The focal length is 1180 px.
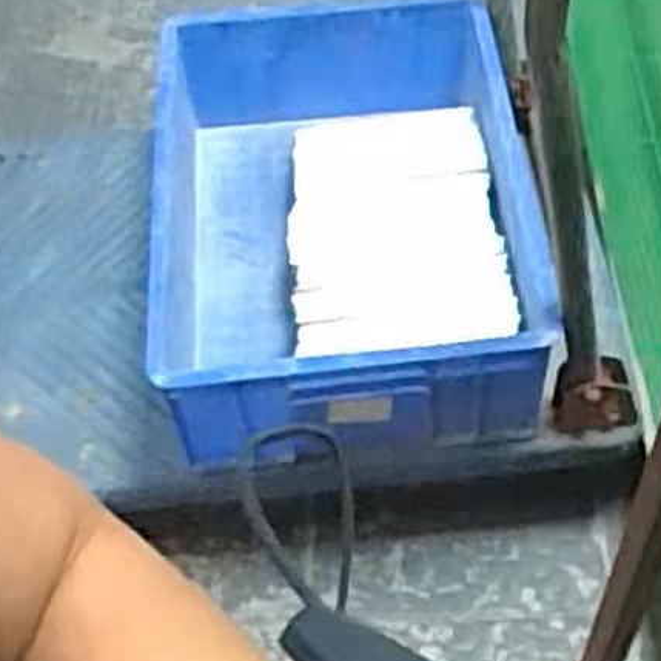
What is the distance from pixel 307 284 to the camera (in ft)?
3.782

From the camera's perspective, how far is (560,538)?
1.251 meters

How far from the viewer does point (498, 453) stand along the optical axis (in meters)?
1.151

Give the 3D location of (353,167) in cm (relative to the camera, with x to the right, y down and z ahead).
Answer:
(2.5, -17.6, 126.8)

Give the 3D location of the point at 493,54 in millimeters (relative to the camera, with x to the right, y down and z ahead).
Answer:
(181, -304, 1283)

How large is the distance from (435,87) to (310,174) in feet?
0.659

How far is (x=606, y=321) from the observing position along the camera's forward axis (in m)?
1.190

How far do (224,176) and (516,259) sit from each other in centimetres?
41.0

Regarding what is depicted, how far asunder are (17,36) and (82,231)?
67.4 cm

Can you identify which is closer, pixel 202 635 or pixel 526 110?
pixel 202 635

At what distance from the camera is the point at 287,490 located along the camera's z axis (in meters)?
1.172

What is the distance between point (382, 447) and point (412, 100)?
438 mm

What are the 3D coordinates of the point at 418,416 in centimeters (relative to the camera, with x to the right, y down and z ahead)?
(8.0, 7.8, 109.4)

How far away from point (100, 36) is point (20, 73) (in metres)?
0.159

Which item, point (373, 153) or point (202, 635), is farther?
point (373, 153)

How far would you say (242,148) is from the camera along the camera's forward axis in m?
1.379

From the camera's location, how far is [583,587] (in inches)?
48.40

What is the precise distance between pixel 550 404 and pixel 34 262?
0.613m

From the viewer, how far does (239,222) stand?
132.3 centimetres

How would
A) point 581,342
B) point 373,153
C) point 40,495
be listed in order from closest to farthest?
point 40,495
point 581,342
point 373,153

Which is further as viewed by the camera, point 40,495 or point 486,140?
point 486,140

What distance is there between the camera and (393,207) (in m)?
1.236

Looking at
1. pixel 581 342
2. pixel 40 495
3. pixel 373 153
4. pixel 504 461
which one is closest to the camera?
pixel 40 495
